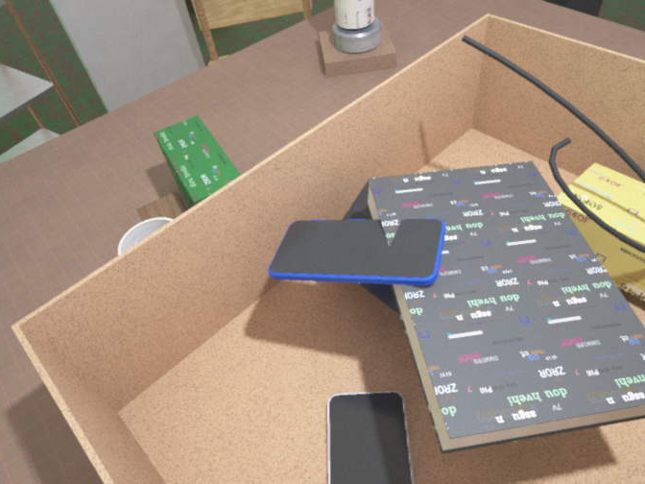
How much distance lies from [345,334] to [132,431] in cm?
22.7

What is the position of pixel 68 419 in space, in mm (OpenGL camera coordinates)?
(-159, -111, -305)

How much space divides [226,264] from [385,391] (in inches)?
7.83

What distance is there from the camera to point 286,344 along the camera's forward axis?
0.511 metres

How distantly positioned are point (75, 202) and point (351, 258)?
1.626 ft

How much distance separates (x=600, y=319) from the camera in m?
0.346

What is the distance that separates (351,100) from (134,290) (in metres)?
0.515

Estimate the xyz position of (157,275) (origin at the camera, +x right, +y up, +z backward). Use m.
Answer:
(-0.145, -0.029, -0.426)

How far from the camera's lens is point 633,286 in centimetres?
48.1

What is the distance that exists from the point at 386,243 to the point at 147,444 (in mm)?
296

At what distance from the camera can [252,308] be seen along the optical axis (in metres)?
0.545

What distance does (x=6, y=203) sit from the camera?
0.719 meters

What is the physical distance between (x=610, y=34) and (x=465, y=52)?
0.446 meters

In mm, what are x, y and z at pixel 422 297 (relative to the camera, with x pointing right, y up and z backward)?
(76, -42, -360)

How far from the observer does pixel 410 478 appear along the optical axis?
0.405 metres

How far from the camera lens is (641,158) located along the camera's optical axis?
547mm

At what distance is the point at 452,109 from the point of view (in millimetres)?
643

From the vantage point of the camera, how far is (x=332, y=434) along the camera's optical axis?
43.6 cm
